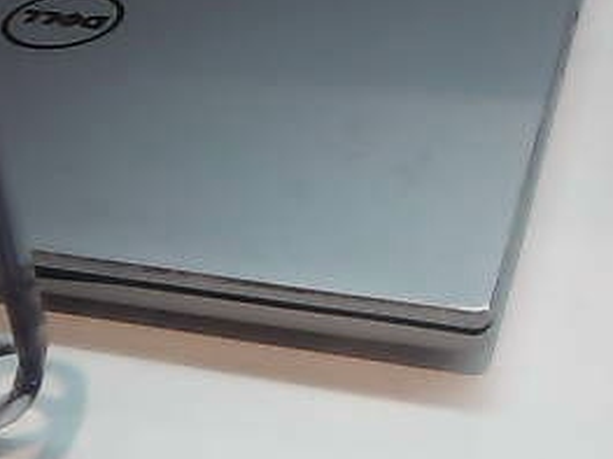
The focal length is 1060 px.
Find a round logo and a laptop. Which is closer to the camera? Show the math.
Round logo: at (64, 19), depth ≈ 34.9 cm
Laptop: at (271, 106), depth ≈ 30.2 cm
Compare the depths: 30.2 < 34.9
Closer: laptop
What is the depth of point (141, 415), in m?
0.244
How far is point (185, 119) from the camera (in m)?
0.300
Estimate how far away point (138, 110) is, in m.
0.305
